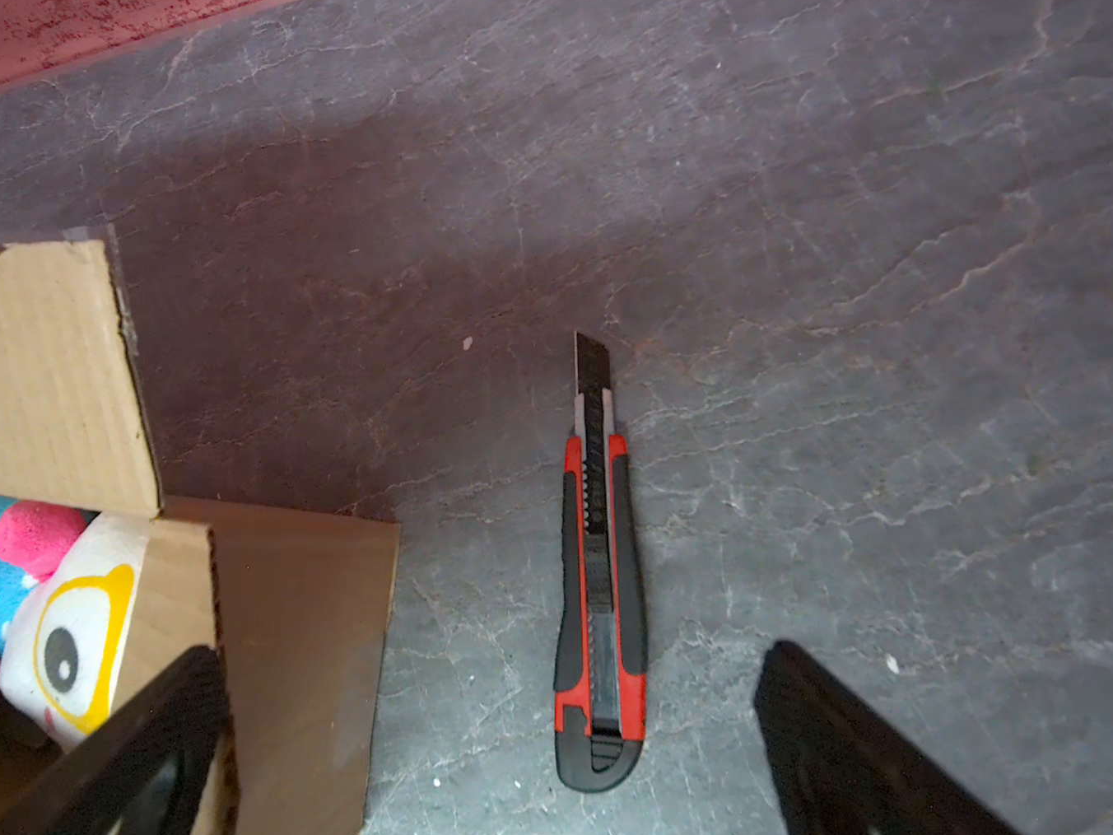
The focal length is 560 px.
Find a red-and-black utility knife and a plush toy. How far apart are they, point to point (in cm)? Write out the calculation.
Red-and-black utility knife: at (598, 677), depth: about 24.2 cm
Plush toy: at (44, 567), depth: about 23.5 cm
Offset across the image: about 24.0 cm
Depth offset = 24.2 - 23.5 = 0.7 cm
Distance = sqrt(offset across the image^2 + depth offset^2) = sqrt(24.0^2 + 0.7^2) = 24.0 cm
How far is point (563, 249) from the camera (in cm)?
31.5
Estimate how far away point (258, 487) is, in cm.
32.4
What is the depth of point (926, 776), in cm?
6.4
